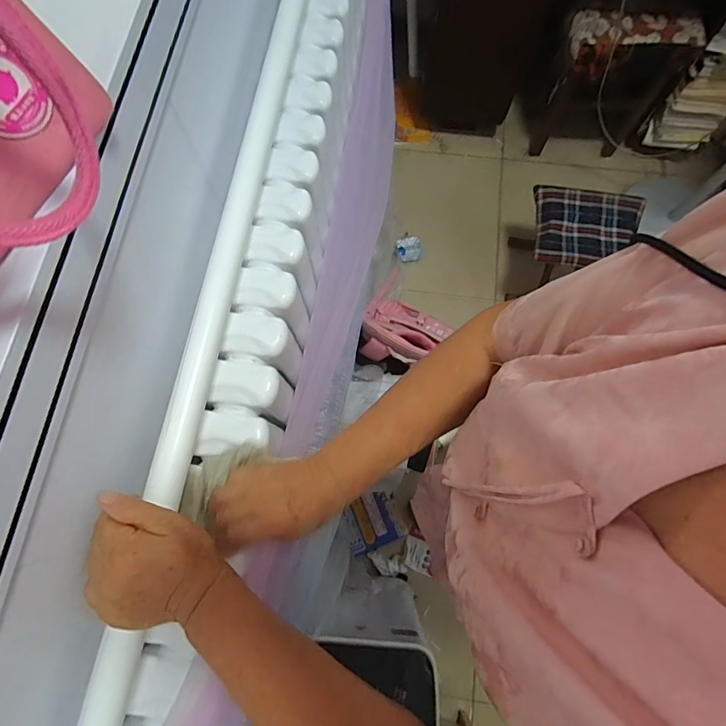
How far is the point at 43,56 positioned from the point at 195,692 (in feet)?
1.58

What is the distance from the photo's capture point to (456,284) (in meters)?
1.53

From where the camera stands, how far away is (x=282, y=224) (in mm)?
538

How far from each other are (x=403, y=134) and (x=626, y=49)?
774 millimetres

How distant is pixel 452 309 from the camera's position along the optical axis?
1500 millimetres

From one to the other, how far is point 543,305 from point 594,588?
7.33 inches

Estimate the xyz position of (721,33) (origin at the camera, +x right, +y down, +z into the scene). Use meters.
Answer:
(1.088, -1.002, 1.305)

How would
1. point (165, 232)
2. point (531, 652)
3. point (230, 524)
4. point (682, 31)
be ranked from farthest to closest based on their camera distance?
1. point (682, 31)
2. point (165, 232)
3. point (230, 524)
4. point (531, 652)

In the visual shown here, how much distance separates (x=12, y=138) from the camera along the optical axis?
0.26m

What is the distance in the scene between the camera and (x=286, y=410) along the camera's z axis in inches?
23.56

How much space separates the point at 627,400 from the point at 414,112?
182.6cm

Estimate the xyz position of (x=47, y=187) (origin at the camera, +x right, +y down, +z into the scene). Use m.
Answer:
(-0.201, -0.112, 0.274)

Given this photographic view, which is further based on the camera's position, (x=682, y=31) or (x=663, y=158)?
(x=663, y=158)

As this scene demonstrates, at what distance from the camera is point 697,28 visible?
1.25m

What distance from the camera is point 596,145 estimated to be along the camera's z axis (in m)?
1.66

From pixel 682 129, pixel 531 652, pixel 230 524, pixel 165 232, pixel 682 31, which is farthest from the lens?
pixel 682 129

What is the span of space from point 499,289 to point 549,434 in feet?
4.44

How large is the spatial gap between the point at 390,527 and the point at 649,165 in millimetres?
1661

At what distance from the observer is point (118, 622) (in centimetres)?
32.7

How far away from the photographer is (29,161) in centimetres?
26.6

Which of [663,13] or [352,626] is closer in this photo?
[352,626]

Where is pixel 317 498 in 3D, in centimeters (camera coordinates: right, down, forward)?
(-4.2, 12.5, 39.5)
